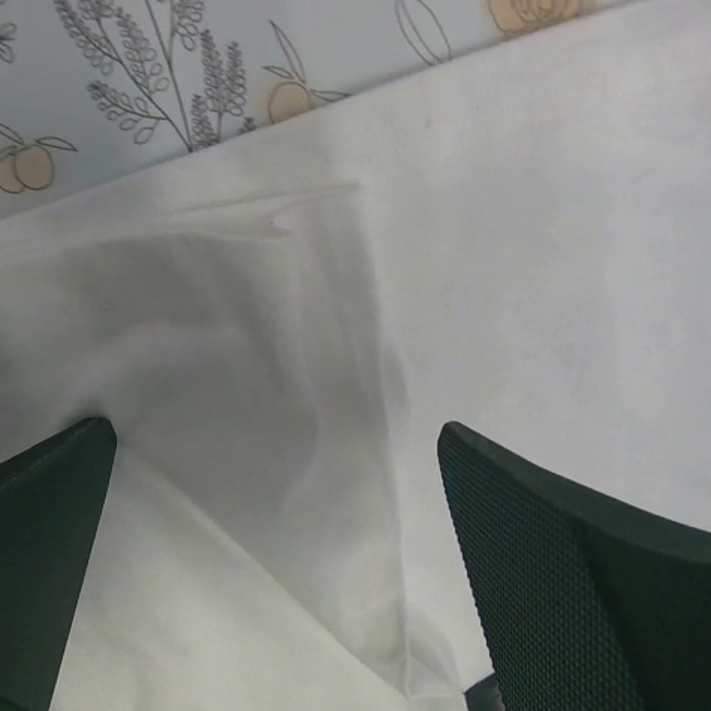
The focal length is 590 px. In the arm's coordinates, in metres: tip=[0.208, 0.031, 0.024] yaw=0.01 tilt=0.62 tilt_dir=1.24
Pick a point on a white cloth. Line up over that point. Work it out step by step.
White cloth: at (551, 220)
Spot straight below the gripper: (264, 425)
Error right in the image ≈ 0.080 m
Error up in the image ≈ 0.052 m
Image right, in the arm's axes = (cos(yaw), sin(yaw)) = (cos(0.01), sin(0.01)) = (1.000, 0.010)
Image up, in the arm's axes = (-sin(yaw), cos(yaw)) = (-0.010, 1.000)
Move = error right × image right + error up × image up = 0.080 × (1.000, 0.010) + 0.052 × (-0.010, 1.000) = (0.079, 0.053) m
New position = tip + move = (0.208, 0.031) + (0.079, 0.053) = (0.287, 0.084) m
Length of the move = √(0.079² + 0.053²) = 0.095 m
Lined up already (within 0.02 m)? 0.095 ≥ 0.02, so no
